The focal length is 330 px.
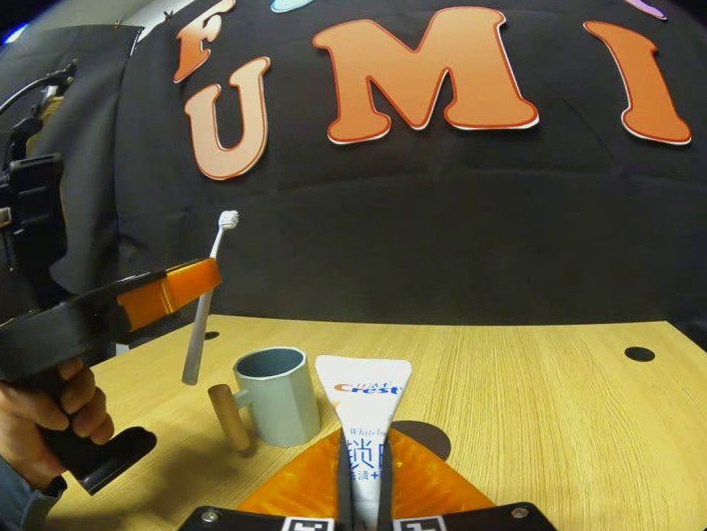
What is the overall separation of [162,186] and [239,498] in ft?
2.751

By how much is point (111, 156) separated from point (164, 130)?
0.727ft

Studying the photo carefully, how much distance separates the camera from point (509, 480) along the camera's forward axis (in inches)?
7.24

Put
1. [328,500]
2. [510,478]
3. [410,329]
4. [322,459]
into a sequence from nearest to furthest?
[328,500]
[322,459]
[510,478]
[410,329]

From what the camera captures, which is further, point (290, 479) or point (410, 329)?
point (410, 329)

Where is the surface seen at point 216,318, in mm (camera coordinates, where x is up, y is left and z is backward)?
(-152, 366, -783)

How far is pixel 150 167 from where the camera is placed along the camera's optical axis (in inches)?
28.93

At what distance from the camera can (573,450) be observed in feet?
0.633

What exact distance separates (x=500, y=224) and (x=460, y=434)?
0.359m

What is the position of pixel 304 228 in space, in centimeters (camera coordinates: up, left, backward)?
(8.4, 9.7, -62.4)

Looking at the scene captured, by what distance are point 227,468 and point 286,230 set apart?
1.668ft

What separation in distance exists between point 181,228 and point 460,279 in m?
0.704

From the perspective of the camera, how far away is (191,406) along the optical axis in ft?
1.183

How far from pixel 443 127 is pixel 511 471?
0.517 meters

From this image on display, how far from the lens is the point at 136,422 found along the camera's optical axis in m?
0.310

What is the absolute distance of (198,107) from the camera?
25.52 inches

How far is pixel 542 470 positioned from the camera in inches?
7.20

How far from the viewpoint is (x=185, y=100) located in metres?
0.658

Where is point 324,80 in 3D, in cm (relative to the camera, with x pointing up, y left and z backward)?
(39.7, 5.7, -50.5)

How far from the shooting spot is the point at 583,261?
1.389 feet

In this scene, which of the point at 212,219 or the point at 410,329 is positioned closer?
the point at 410,329

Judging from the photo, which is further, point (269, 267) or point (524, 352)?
point (269, 267)

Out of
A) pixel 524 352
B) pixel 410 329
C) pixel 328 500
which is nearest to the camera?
pixel 328 500
